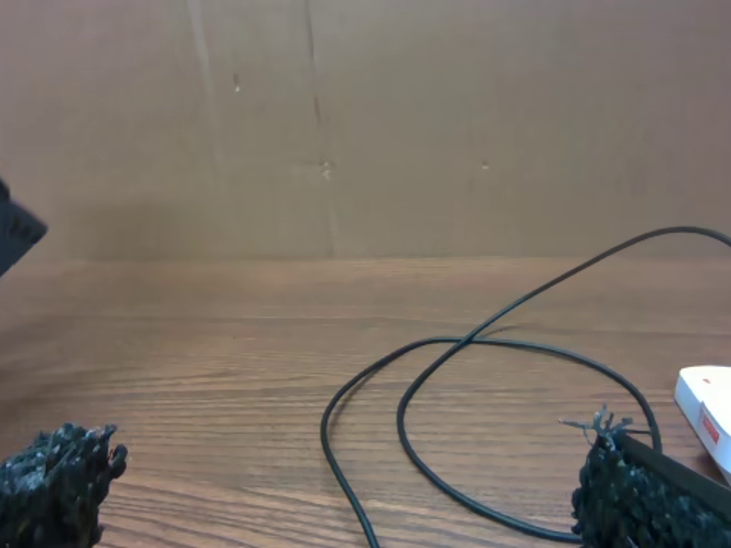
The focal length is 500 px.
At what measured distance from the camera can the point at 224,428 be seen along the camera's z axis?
378mm

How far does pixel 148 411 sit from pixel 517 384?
30.1 centimetres

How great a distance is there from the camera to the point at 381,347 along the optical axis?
461 mm

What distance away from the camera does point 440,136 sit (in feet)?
1.90

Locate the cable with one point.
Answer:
[692, 230]

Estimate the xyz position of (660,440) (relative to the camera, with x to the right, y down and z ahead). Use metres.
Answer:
(0.196, 0.111, 0.332)

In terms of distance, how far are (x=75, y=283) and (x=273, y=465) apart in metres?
0.47

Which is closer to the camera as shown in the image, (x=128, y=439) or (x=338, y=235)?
(x=128, y=439)

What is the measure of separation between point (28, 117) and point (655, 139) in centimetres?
79.1

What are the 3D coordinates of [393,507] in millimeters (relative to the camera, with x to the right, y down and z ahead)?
(17, 143, 302)

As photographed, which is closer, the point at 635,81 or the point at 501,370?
the point at 501,370

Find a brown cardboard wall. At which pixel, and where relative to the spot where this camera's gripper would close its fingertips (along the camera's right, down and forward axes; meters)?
[399,124], offset (0.043, -0.211, 0.487)

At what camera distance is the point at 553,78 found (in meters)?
0.54

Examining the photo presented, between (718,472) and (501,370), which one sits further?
(501,370)

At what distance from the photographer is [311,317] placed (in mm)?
522

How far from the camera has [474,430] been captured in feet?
1.17

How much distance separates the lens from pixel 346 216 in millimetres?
640

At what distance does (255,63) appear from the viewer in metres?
0.58

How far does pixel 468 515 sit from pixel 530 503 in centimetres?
3.9
